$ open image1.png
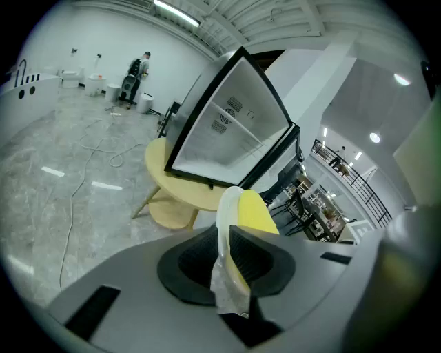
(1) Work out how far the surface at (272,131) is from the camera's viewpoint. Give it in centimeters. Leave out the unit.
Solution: 49.0
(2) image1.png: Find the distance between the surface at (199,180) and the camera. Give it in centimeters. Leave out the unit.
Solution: 46.1
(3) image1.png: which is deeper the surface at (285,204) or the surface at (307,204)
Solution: surface at (307,204)
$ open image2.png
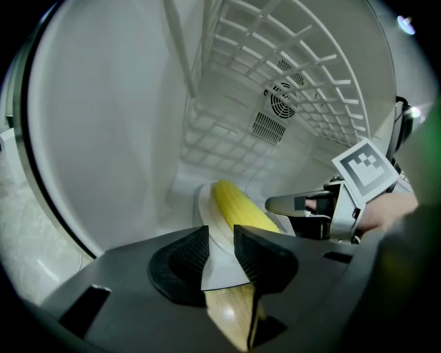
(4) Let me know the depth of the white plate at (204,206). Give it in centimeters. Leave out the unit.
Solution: 18.0
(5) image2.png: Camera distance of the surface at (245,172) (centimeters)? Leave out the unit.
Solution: 26.8
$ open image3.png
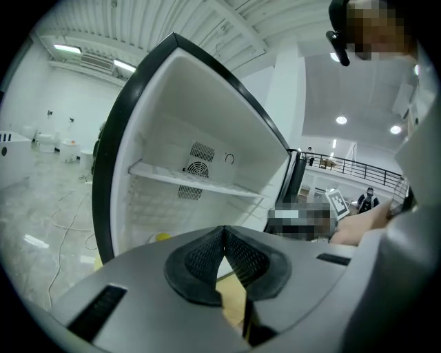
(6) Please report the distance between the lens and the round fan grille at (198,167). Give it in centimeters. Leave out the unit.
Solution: 35.4
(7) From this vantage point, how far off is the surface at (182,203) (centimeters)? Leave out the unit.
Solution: 35.3
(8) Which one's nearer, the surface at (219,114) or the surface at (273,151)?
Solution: surface at (219,114)
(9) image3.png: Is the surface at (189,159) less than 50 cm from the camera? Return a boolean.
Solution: True
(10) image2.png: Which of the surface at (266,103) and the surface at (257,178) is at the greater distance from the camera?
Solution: surface at (257,178)
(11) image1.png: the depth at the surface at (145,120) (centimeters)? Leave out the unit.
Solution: 200.7
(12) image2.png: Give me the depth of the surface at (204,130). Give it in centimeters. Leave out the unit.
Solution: 20.1
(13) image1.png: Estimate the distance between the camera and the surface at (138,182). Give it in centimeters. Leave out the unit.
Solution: 94.6
